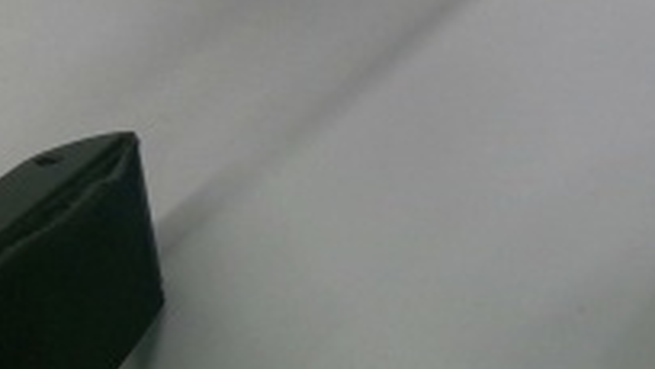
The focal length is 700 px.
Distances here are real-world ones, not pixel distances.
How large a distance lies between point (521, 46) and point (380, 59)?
0.075 feet

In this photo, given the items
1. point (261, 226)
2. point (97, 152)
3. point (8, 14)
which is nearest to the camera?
point (97, 152)

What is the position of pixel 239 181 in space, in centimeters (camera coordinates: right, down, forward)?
(-1.2, -0.1, 10.7)

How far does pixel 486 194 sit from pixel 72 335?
5.6cm

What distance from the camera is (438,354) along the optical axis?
0.305 ft

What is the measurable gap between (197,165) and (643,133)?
68 millimetres

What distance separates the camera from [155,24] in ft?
0.393

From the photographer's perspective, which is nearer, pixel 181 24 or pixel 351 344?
pixel 351 344

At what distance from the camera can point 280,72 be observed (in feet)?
0.370

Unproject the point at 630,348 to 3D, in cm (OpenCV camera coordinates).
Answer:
(4.1, 2.2, 8.9)

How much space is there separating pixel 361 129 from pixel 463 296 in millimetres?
30

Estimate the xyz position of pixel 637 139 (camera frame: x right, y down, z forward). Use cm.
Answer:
(4.7, -0.7, 9.9)

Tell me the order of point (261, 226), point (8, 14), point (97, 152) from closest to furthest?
1. point (97, 152)
2. point (261, 226)
3. point (8, 14)

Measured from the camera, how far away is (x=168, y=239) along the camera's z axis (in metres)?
0.105

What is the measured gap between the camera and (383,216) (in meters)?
0.101

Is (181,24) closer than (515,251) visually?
No

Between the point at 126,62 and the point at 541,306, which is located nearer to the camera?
the point at 541,306

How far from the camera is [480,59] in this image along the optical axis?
10.8 cm

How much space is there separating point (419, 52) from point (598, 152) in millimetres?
32

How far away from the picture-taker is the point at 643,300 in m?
0.091

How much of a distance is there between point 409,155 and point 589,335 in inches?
1.44

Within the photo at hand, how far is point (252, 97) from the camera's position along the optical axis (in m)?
0.112

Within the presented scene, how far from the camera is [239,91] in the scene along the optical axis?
0.113 meters
